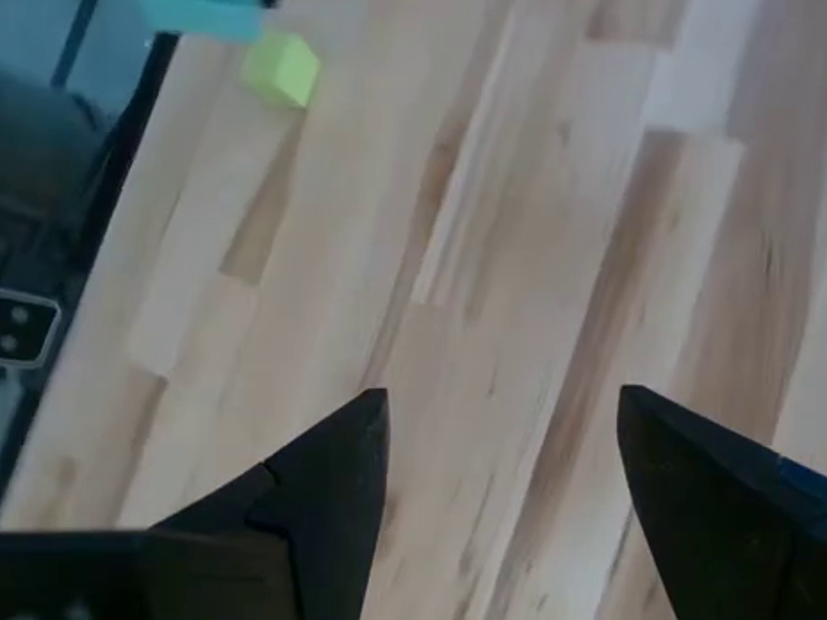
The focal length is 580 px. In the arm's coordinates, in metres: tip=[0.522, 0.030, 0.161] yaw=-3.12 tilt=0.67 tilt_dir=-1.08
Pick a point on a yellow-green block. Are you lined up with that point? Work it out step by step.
Yellow-green block: pixel (284, 63)
Where the gripper would land if it went straight down: (601, 430)
Offset right in the image ~ -0.158 m
Offset up in the image ~ 0.200 m
Image right, in the arm's axes = (cos(yaw), sin(yaw)) = (cos(-3.12), sin(-3.12)) = (-1.000, -0.022)
Image up, in the arm's axes = (-sin(yaw), cos(yaw)) = (0.022, -1.000)
Move = offset right * image right + offset up * image up = -0.158 * (-1.000, -0.022) + 0.200 * (0.022, -1.000) = (0.162, -0.197) m
New position = tip + move = (0.522, 0.030) + (0.162, -0.197) = (0.684, -0.167) m
Length of the move = sqrt(0.162**2 + (-0.197)**2) = 0.255 m
Lined up (within 0.02 m)? 0.255 >= 0.02, so no
